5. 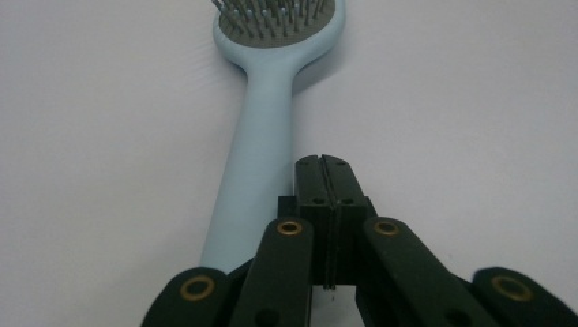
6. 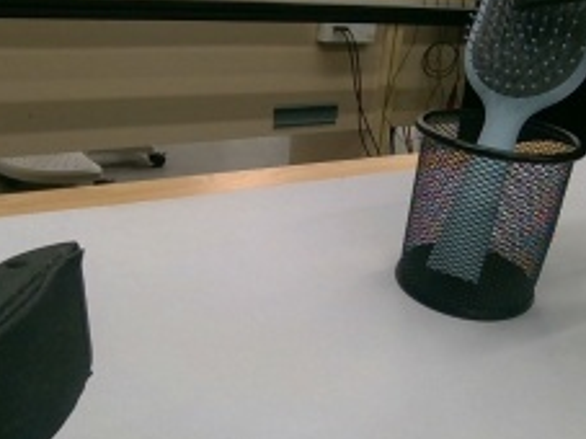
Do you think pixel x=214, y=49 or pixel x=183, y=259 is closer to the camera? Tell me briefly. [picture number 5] Pixel x=183, y=259 is the nearer one.
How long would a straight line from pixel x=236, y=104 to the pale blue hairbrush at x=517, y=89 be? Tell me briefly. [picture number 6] About 127.6 centimeters, straight-line.
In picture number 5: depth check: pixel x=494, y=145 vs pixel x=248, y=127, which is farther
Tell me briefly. Pixel x=494, y=145 lies farther out.
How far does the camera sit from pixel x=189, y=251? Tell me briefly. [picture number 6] The camera is 36.0 centimeters from pixel x=189, y=251.
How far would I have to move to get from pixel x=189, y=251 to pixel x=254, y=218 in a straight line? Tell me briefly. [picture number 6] Somewhere around 7.1 centimeters.
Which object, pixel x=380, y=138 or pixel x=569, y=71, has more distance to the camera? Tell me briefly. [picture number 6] Pixel x=380, y=138.
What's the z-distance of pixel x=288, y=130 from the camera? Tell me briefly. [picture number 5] It's roughly 11.0 centimeters from the lens.
